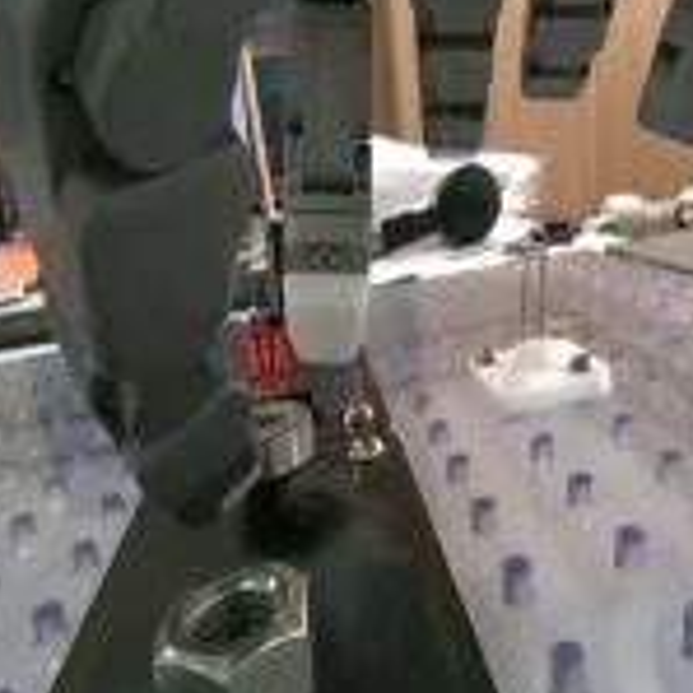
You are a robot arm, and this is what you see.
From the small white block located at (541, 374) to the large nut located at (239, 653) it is 147 mm.
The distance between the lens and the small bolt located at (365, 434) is 178 mm.
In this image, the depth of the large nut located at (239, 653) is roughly 75 mm.
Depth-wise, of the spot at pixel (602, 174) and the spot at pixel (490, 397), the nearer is the spot at pixel (490, 397).
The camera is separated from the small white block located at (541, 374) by 200 mm.
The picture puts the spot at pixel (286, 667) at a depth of 77 mm.
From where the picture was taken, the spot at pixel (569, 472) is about 155 mm away.
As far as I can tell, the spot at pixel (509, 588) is 119 mm from the camera.
